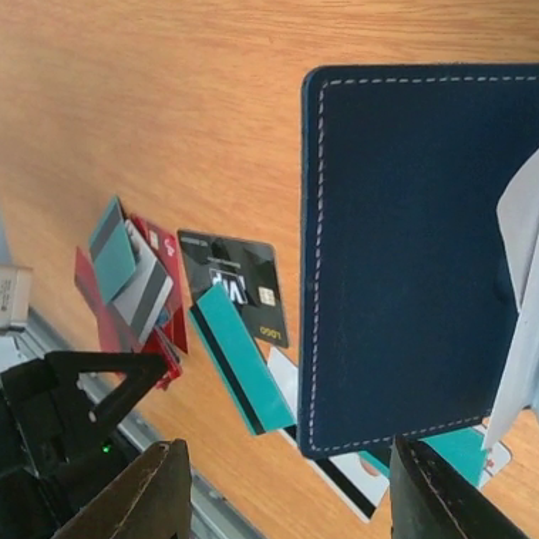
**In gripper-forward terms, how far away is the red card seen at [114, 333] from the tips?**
About 317mm.

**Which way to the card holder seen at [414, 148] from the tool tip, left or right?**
Right, no doubt.

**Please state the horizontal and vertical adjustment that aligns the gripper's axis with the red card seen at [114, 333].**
Shift 144mm to the left and 172mm down.

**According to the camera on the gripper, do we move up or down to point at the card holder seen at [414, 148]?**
Up.

